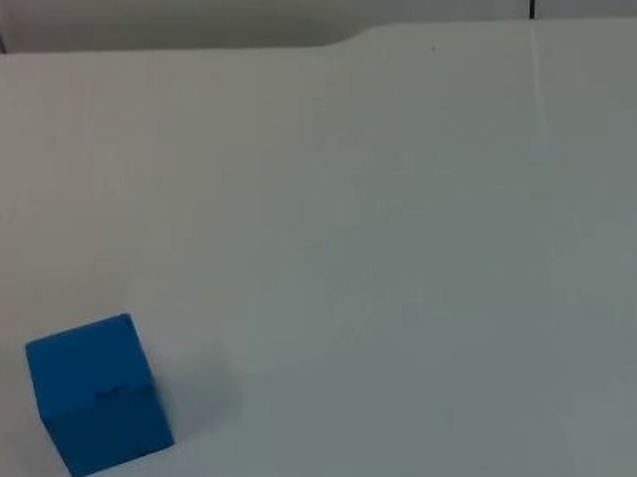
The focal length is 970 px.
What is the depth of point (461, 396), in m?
0.496
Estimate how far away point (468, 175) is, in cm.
61.3
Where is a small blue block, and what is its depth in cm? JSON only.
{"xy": [98, 402], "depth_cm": 43.5}
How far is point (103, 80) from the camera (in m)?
0.687
